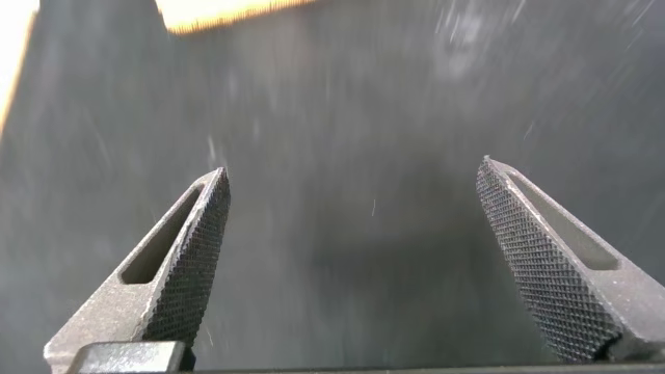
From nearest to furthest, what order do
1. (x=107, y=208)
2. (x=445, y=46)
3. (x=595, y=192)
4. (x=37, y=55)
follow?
(x=595, y=192)
(x=107, y=208)
(x=445, y=46)
(x=37, y=55)

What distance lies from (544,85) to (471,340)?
0.693 feet

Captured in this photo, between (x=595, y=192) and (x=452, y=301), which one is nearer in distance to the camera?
(x=452, y=301)

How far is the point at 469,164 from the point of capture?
249 mm

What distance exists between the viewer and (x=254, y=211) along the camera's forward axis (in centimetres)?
25.2

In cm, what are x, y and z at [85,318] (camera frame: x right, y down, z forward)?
(-4.9, 2.7, 6.8)

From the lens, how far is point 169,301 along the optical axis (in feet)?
0.253

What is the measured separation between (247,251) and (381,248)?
94 millimetres

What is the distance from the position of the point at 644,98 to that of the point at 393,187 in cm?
20.9

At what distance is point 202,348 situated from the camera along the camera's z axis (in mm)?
213

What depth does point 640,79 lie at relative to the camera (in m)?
0.265

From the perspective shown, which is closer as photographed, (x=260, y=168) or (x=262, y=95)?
(x=260, y=168)

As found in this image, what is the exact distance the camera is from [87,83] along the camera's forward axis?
0.338m

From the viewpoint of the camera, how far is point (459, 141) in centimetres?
25.9

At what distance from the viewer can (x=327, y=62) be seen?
312mm

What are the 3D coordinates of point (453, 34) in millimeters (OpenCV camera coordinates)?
(119, -140, 310)

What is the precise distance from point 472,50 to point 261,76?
19.3 centimetres

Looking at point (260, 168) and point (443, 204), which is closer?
point (443, 204)

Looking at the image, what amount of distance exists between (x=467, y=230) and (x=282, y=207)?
0.430ft

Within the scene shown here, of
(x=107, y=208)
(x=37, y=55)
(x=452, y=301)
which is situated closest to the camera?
(x=452, y=301)

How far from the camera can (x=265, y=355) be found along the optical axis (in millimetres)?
206

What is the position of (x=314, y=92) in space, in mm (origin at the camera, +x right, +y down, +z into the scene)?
(-10, -82, 298)

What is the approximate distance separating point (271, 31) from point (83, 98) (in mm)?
198
